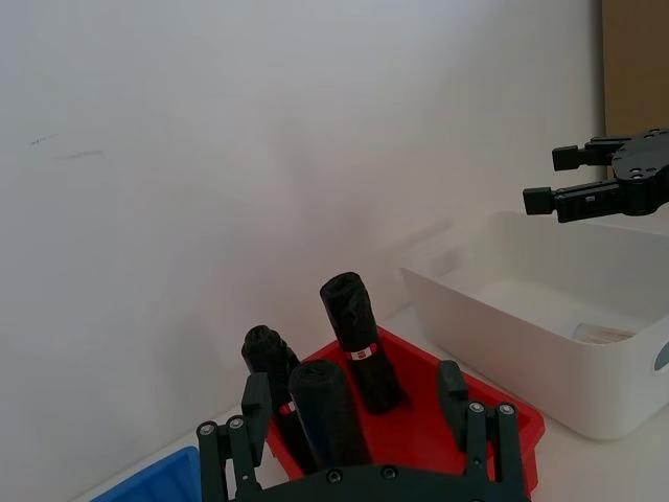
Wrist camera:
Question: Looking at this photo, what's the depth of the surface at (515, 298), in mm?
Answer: 578mm

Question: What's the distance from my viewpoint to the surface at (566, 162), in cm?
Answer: 34.2cm

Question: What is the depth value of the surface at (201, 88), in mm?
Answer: 457mm

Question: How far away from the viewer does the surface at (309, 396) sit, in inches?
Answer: 10.8in

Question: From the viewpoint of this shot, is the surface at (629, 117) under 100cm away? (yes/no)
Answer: yes

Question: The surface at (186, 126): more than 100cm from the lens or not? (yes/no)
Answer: no

